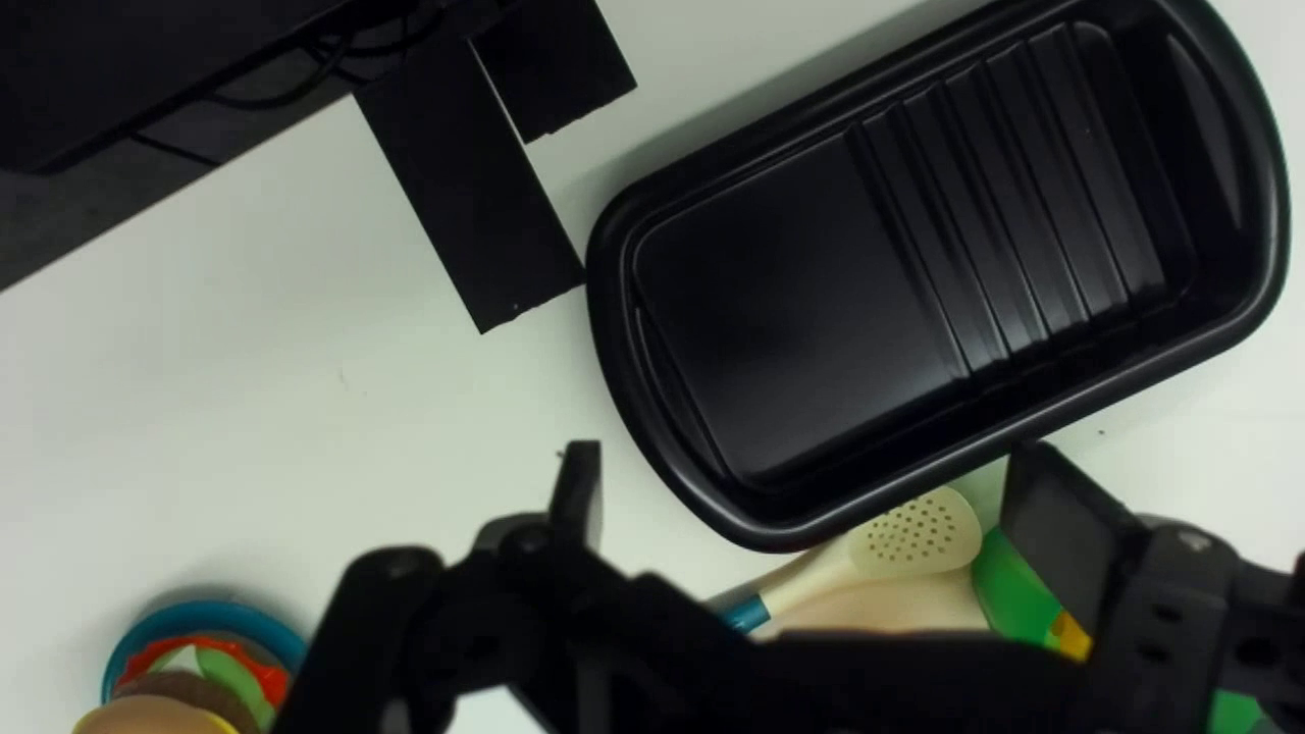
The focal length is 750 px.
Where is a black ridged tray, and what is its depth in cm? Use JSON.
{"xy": [795, 316], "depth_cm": 30.1}
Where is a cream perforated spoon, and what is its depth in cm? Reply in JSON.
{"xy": [917, 531], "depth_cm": 31.5}
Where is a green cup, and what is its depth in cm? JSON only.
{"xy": [1013, 587], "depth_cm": 28.1}
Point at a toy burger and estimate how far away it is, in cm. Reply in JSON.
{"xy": [189, 682], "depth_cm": 28.2}
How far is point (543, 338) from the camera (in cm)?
30.7
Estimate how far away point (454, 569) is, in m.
0.12
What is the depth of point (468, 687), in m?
0.12
